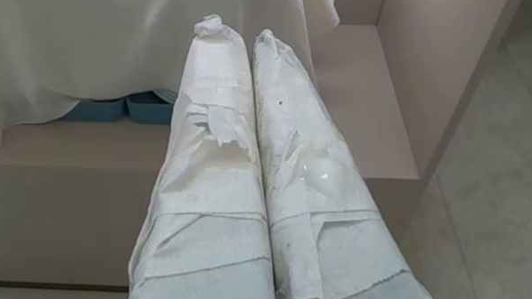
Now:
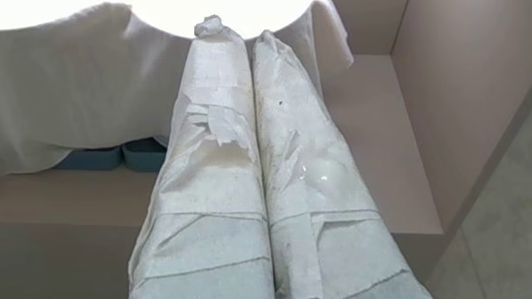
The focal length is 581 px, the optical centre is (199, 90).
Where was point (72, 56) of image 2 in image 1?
[83, 8]
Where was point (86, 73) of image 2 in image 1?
[95, 24]
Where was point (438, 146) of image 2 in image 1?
[416, 99]
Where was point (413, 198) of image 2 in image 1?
[393, 149]
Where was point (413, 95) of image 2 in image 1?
[395, 58]
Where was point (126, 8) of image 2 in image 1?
out of view
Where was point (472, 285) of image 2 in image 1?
[452, 247]
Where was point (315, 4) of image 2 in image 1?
out of view
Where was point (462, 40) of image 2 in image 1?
out of view
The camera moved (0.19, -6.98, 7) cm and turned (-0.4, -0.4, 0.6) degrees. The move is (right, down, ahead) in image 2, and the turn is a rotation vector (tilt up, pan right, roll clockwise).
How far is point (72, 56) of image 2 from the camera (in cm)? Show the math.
In image 1: (83, 8)
Lens distortion: small
Without the rotation = (83, 8) rotated by (0.4, 0.4, -0.6) degrees = (86, 5)
Disparity in y = 5 - 56 = -51 px
Pixels from centre = 5 - 90 = -85 px
Depth = (focal length · move down - pixels from centre · move ahead) / disparity = (581 · (-6.98) - (-85) · 7) / (-51) = (-4055.38 - (-595)) / (-51) = -3460.38 / (-51) = 67.9 cm
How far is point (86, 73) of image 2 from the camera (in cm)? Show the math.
In image 1: (95, 24)
Lens distortion: small
Without the rotation = (95, 24) rotated by (0.4, 0.4, -0.6) degrees = (98, 21)
Disparity in y = 21 - 73 = -52 px
Pixels from centre = 21 - 90 = -69 px
Depth = (focal length · move down - pixels from centre · move ahead) / disparity = (581 · (-6.98) - (-69) · 7) / (-52) = (-4055.38 - (-483)) / (-52) = -3572.38 / (-52) = 68.7 cm
